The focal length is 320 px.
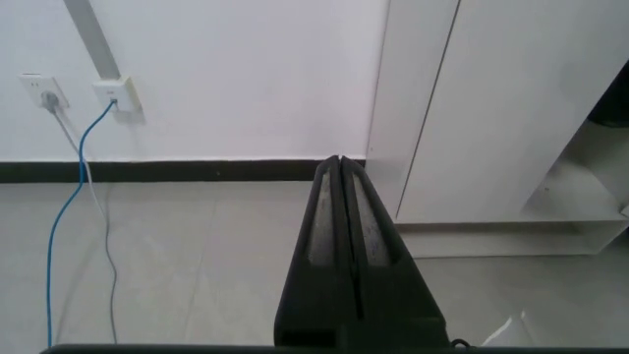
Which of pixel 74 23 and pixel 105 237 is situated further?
pixel 105 237

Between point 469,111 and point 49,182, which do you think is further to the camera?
point 49,182

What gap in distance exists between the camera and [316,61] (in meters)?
0.57

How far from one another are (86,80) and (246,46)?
295 mm

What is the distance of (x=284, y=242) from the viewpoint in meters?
0.64

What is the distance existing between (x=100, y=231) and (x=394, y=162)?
0.59 meters

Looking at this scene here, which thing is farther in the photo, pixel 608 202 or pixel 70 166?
pixel 70 166

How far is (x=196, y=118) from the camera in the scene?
2.068 feet

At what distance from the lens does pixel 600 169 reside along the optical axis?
0.59 meters

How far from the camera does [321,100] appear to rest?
61.6 cm

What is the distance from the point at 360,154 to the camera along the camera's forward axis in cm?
70.4

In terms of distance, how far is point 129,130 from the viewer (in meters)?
0.64

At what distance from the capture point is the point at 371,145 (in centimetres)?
65.2

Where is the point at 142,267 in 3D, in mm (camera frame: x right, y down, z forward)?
(-316, 162, 593)

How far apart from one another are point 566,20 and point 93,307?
0.77 m

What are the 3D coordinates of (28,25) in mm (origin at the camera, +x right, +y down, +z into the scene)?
(-455, -250, 511)

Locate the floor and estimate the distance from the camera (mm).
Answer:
(197,285), 574 mm

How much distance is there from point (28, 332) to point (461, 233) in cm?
78.2
